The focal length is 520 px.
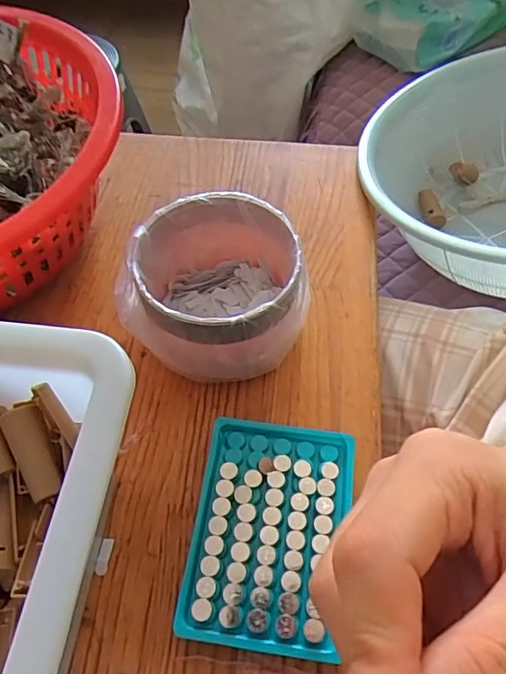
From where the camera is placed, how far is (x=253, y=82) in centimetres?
78.1

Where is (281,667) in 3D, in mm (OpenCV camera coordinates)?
(16, 185, 292)

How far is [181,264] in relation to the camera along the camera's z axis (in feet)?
1.365

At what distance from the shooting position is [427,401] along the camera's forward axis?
0.411 m

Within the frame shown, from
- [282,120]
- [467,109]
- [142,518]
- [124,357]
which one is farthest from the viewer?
[282,120]

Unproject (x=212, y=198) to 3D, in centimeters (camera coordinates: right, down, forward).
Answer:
(-2.9, -10.1, 38.0)

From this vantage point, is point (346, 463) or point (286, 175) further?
point (286, 175)

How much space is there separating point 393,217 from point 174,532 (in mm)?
306

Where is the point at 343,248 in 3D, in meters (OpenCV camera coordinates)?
(0.080, -0.078, 0.461)

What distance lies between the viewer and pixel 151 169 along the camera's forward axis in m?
0.517

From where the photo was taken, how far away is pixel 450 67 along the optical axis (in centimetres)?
56.2

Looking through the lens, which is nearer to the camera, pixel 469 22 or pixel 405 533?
pixel 405 533

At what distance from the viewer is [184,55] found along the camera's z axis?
1.002 m

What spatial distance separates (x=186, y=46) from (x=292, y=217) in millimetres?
666

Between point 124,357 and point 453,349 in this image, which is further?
point 453,349

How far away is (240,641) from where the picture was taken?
11.28 inches

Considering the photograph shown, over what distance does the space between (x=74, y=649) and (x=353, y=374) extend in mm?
252

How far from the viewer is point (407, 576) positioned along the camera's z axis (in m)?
0.107

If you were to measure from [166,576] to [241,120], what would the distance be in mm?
726

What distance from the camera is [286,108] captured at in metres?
0.830

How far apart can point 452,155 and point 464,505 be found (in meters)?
0.571

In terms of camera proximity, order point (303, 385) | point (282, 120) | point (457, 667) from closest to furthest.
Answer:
point (457, 667)
point (303, 385)
point (282, 120)
